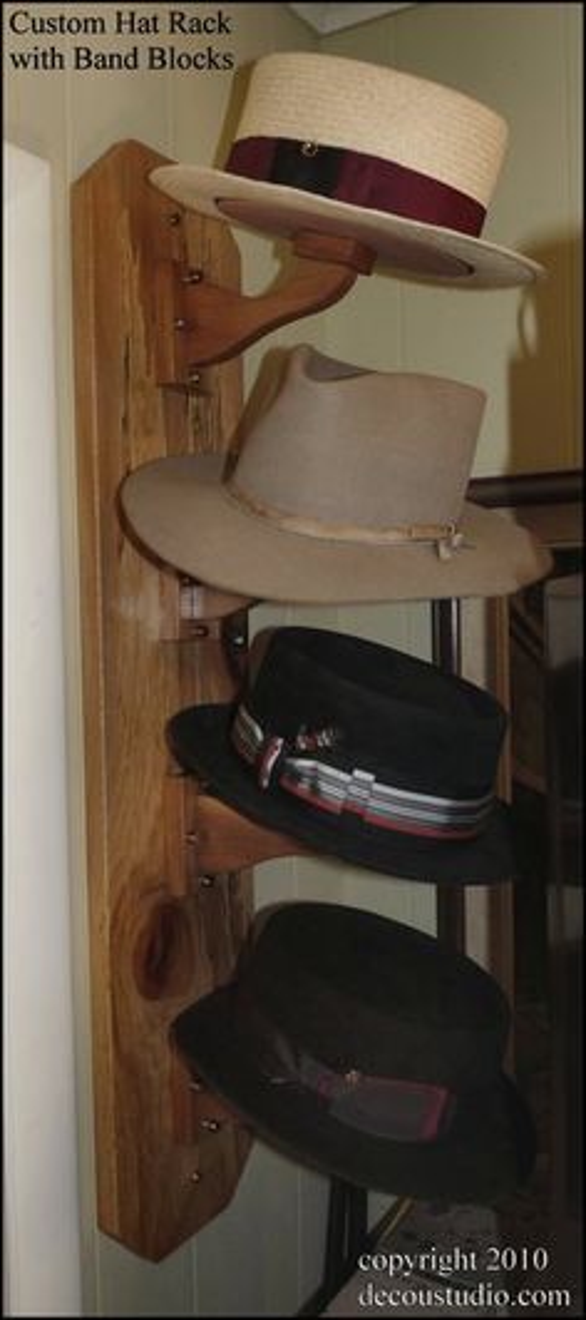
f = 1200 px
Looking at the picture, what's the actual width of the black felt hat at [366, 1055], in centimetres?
27.5 centimetres
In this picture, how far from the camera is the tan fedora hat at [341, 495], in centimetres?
86.6 centimetres
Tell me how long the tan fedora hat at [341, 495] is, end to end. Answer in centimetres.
29.4 centimetres
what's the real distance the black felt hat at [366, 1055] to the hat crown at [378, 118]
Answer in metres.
0.701 metres
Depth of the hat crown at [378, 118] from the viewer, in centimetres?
83.4 centimetres
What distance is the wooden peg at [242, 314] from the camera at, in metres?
0.935 metres
